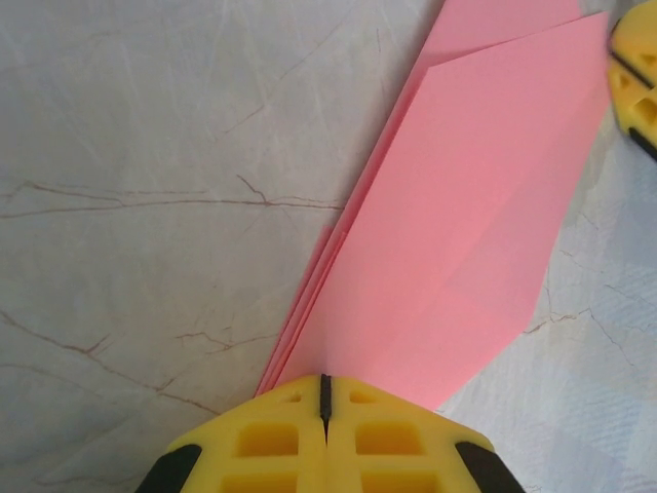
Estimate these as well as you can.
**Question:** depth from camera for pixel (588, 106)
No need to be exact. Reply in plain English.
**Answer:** Looking through the camera, pixel (588, 106) is about 14 centimeters away.

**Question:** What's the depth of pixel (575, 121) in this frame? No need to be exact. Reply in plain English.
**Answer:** Pixel (575, 121) sits 14 centimeters from the camera.

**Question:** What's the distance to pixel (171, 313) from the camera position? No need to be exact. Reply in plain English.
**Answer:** Pixel (171, 313) has a depth from the camera of 7 centimeters.

